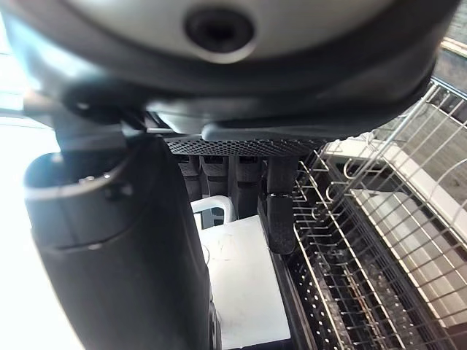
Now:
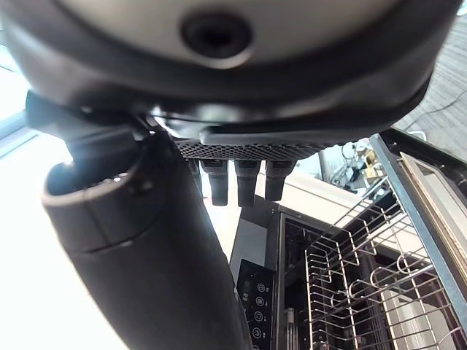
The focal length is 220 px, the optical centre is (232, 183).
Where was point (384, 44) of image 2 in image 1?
on the gripper
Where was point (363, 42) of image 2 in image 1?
on the gripper
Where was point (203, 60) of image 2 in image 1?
moved
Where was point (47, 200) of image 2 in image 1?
moved
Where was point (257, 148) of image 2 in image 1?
on the gripper
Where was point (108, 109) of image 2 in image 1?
on the gripper
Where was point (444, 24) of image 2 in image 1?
on the gripper
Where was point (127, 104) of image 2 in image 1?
on the gripper
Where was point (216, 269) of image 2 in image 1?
on the gripper
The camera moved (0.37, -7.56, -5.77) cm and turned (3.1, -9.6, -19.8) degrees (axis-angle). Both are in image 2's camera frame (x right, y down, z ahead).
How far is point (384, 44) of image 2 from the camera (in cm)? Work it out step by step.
In image 1: it moves with the camera, so can't triangulate
Depth ~ 4.2 cm
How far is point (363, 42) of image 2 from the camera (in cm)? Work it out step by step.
In image 1: it moves with the camera, so can't triangulate
Depth ~ 4.2 cm
